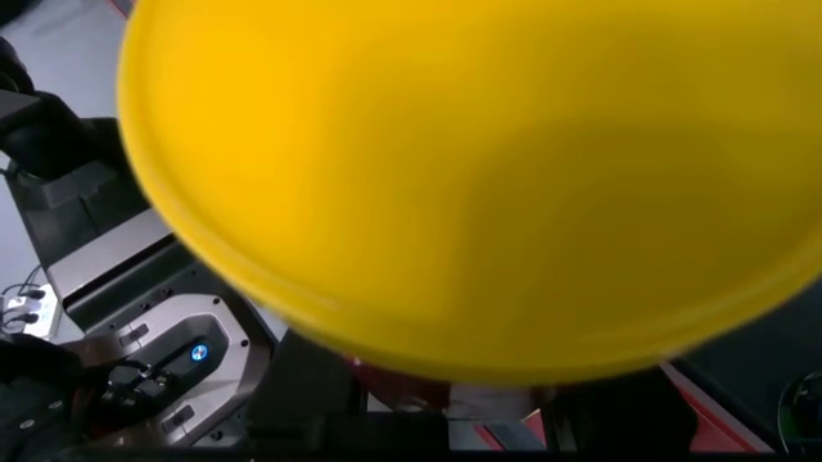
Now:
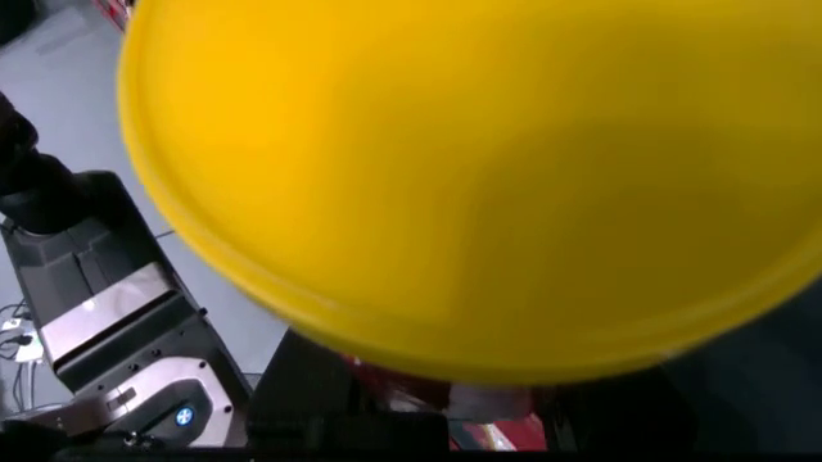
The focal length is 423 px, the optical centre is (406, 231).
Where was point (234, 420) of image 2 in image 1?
[251, 355]
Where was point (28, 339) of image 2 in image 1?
[35, 317]
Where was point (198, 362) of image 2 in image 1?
[212, 298]
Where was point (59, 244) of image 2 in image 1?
[64, 186]
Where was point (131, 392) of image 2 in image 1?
[143, 328]
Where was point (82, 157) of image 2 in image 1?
hidden
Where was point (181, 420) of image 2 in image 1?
[196, 356]
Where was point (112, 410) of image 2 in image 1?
[125, 345]
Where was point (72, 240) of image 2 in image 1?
[77, 183]
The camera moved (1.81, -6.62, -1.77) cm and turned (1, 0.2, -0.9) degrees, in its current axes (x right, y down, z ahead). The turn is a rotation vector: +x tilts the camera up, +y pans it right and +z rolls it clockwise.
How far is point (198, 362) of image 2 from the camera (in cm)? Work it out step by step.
In image 1: (212, 298)
Lens distortion: small
Corrected for the turn = (212, 298) rotated by (-1, -0.2, 0.9) degrees = (209, 303)
Shift in y = 303 - 362 = -59 px
Pixels from centre = 303 - 231 = 72 px
Depth = (focal length × move down - pixels from centre × move ahead) / shift = (423 × (-6.62) - 72 × (-1.77)) / (-59) = (-2800.26 - (-127.44)) / (-59) = -2672.82 / (-59) = 45.3 cm
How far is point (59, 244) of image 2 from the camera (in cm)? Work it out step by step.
In image 1: (64, 186)
Lens distortion: small
Corrected for the turn = (64, 186) rotated by (-1, -0.2, 0.9) degrees = (63, 188)
Shift in y = 188 - 244 = -56 px
Pixels from centre = 188 - 231 = -43 px
Depth = (focal length × move down - pixels from centre × move ahead) / shift = (423 × (-6.62) - (-43) × (-1.77)) / (-56) = (-2800.26 - 76.11) / (-56) = -2876.37 / (-56) = 51.4 cm
